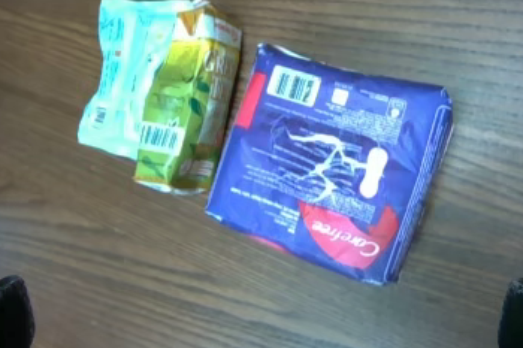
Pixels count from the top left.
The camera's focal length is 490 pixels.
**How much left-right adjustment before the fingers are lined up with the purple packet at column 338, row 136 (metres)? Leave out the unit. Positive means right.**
0.044

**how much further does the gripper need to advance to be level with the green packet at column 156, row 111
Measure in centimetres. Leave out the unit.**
24.7

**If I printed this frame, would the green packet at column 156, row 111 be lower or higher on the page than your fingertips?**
higher

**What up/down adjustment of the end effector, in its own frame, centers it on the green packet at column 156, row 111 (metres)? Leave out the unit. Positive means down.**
0.063

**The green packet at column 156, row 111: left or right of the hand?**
left

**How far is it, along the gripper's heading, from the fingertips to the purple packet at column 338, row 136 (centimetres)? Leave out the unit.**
19.0

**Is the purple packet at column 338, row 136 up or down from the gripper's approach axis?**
down

